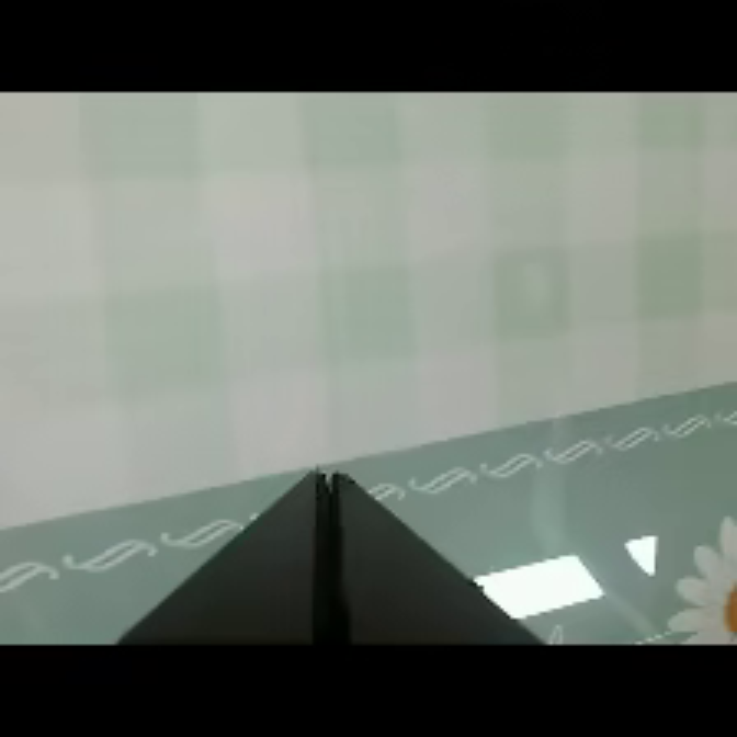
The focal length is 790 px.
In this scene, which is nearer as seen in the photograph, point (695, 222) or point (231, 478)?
point (231, 478)

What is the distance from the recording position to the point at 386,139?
0.301 metres

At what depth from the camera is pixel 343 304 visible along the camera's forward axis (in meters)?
0.305

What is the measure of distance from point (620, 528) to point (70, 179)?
0.290 m

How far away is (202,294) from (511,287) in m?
0.132

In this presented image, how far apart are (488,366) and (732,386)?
14.5 centimetres

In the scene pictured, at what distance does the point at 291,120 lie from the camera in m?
0.285

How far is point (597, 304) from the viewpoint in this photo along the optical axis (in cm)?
35.3

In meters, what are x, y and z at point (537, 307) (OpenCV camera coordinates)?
(0.084, -0.032, 0.341)

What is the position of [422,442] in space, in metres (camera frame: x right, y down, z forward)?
(0.033, 0.026, 0.330)

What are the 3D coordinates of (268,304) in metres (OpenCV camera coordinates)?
(-0.028, -0.029, 0.293)

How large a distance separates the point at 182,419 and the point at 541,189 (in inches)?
6.93

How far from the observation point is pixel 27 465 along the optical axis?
26.9 cm

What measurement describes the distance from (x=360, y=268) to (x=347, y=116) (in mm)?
56

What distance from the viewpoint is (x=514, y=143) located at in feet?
1.062

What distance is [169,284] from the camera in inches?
10.90

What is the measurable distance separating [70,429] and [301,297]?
3.74 inches

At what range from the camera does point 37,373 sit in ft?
0.868

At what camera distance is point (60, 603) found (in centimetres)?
28.2

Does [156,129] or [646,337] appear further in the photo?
[646,337]

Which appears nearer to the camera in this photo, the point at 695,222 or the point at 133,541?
the point at 133,541
